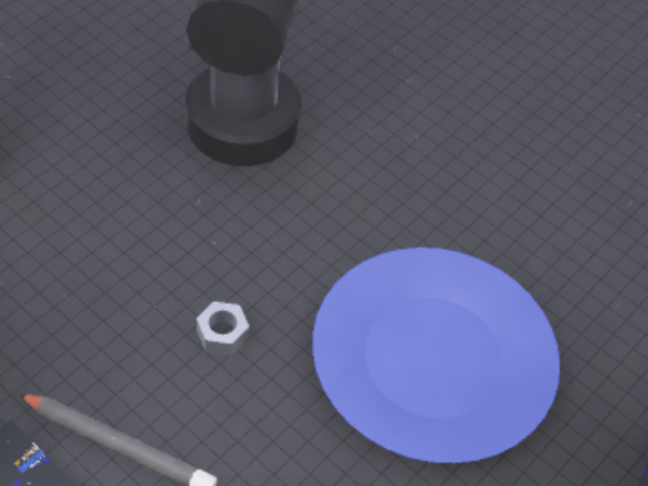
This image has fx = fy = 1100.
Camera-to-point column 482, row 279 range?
81.4 cm

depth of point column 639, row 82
96.3 cm

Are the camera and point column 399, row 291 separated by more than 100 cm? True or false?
False

